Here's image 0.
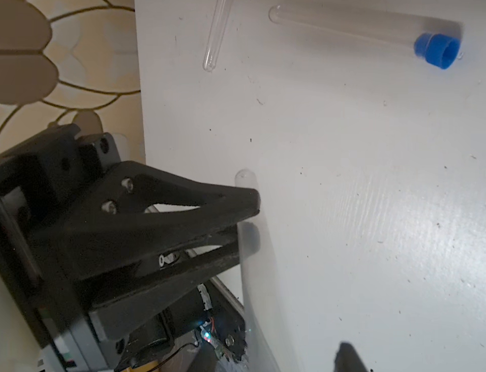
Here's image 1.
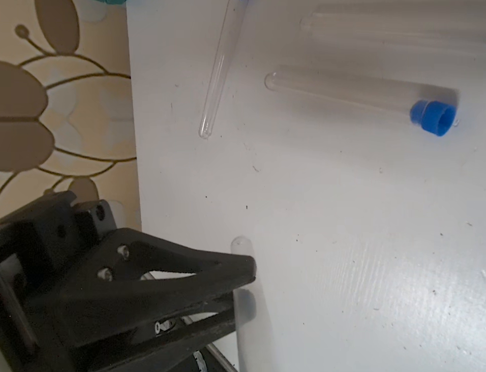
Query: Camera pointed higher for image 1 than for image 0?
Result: yes
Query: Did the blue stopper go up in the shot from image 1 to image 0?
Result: yes
